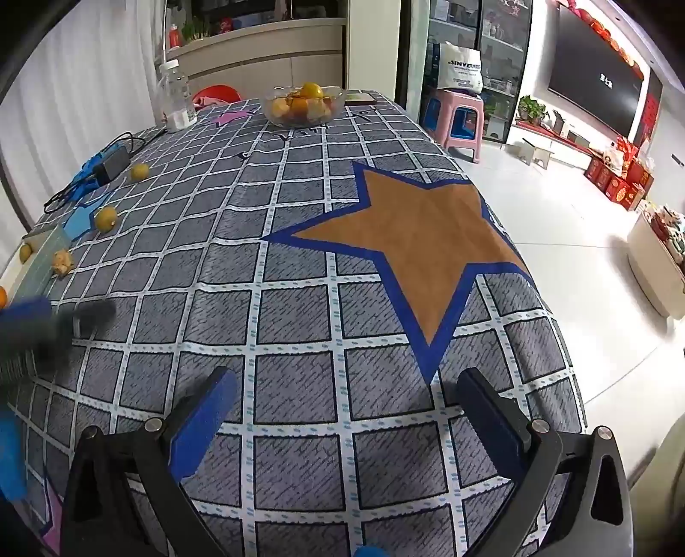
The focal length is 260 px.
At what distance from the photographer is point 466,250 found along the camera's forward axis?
154 mm

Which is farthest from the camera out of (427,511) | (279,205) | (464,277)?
(279,205)

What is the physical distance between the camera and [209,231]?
17.3 cm

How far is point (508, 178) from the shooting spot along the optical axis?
1381 mm

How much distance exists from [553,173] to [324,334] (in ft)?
8.357

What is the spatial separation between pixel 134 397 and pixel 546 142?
2.818 metres

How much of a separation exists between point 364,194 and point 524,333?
150mm

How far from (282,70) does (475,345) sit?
5.354 ft

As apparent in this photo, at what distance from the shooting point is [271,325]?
0.426 ft

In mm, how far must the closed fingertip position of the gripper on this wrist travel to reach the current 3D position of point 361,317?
25

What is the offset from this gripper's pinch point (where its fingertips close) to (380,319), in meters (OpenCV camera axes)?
(0.017, -0.023, 0.002)

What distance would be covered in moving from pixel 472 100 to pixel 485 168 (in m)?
0.465

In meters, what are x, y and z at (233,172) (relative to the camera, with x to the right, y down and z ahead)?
(-0.111, -0.120, 0.229)

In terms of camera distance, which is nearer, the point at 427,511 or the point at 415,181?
the point at 427,511

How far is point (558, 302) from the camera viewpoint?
31.52 inches

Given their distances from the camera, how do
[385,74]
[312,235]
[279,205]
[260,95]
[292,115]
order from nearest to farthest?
[312,235] < [279,205] < [292,115] < [385,74] < [260,95]

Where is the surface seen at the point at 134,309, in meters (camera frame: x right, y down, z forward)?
(-0.137, 0.011, 0.132)

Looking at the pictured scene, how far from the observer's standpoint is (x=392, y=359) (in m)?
0.118

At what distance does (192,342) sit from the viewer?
0.121 metres

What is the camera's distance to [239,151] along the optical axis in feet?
0.864

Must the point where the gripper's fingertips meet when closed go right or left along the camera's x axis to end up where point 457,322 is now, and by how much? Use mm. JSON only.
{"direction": "right", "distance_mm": 56}

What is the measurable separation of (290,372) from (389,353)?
0.153 feet

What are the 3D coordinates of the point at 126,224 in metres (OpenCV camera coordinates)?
(-0.219, -0.068, 0.190)

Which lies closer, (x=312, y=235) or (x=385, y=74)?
(x=312, y=235)

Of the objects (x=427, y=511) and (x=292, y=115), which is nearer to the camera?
(x=427, y=511)

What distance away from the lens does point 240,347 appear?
0.122m

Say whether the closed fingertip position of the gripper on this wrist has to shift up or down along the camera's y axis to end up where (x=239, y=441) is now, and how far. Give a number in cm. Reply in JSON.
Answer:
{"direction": "down", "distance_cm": 2.8}
